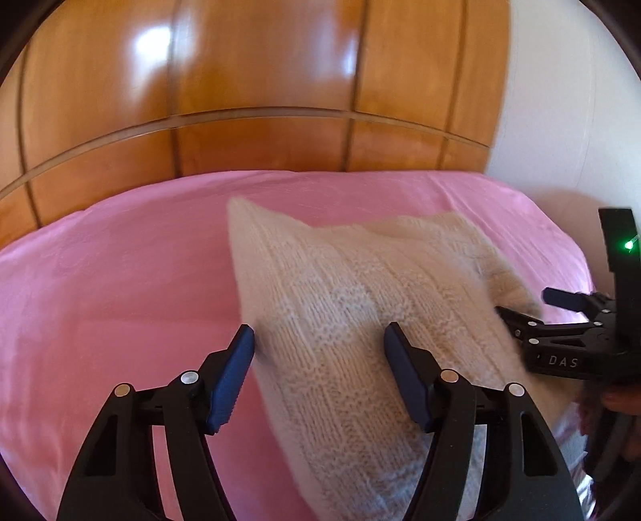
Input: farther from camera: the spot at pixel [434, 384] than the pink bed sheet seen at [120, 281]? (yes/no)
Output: no
